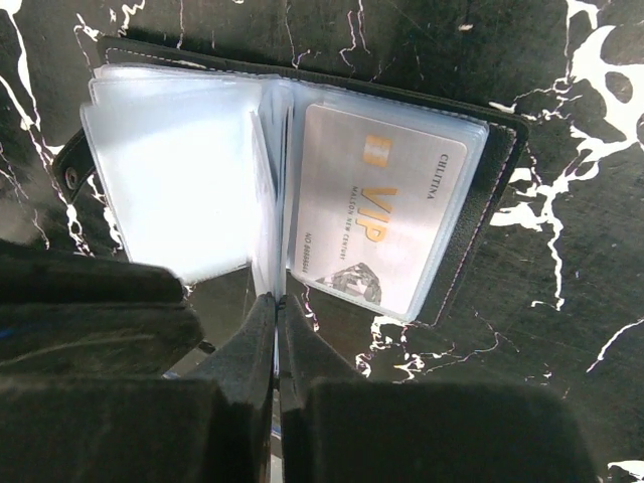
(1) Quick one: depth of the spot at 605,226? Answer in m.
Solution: 0.150 m.
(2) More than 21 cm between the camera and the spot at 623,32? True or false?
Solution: False.
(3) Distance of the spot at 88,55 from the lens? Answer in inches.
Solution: 7.0 in.
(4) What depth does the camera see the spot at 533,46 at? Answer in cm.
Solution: 12.3 cm.
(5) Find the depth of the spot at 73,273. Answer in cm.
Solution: 9.2 cm.
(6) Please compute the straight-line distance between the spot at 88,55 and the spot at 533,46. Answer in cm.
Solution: 16.8 cm.
